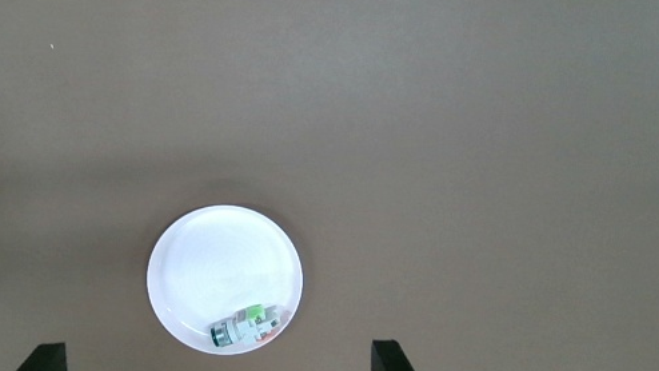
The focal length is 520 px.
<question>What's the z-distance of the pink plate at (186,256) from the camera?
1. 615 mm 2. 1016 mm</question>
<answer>1</answer>
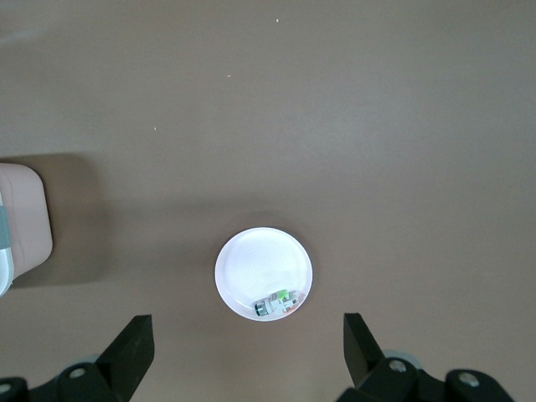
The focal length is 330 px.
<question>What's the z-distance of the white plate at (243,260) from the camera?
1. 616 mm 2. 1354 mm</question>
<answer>1</answer>
